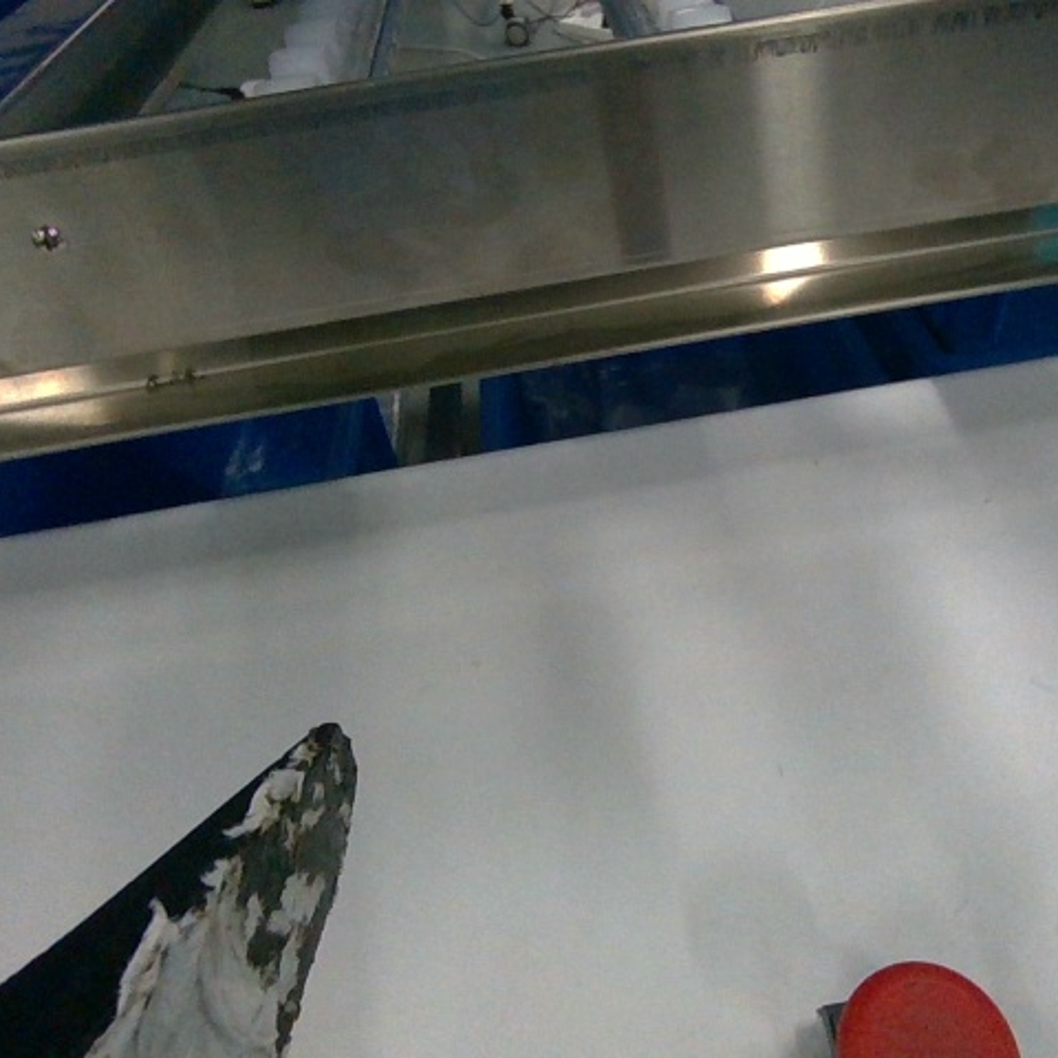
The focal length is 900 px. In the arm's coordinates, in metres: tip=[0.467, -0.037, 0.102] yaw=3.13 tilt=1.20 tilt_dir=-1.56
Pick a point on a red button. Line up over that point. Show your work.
Red button: pixel (915, 1012)
Going straight down, the gripper lands at: (729, 1040)
Gap right in the image: about 0.039 m
Gap up in the image: about -0.008 m, after correcting for the viewing angle (in raw pixels, the point is above the landing spot)
Image right, in the arm's axes = (cos(yaw), sin(yaw)) = (cos(3.13), sin(3.13)) = (-1.000, 0.012)
Image up, in the arm's axes = (-sin(yaw), cos(yaw)) = (-0.012, -1.000)
Move = gap right * image right + gap up * image up = 0.039 * (-1.000, 0.012) + (-0.008) * (-0.012, -1.000) = (-0.039, 0.008) m
New position = tip + move = (0.467, -0.037) + (-0.039, 0.008) = (0.428, -0.029) m
Distance to move = sqrt((-0.039)^2 + 0.008^2) = 0.040 m
Lined up before moving (within 0.02 m)? 0.040 >= 0.02, so no
